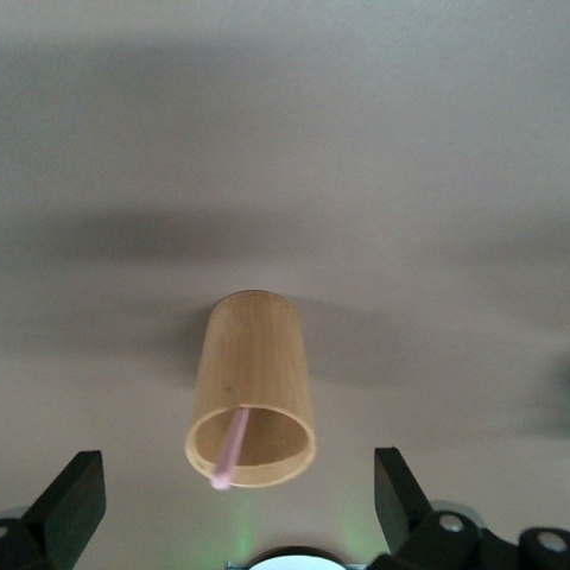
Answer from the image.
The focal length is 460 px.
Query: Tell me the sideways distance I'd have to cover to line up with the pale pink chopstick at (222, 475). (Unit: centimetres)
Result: 1.0 centimetres left or so.
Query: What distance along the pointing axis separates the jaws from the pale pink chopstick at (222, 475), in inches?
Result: Around 1.4 inches to go.
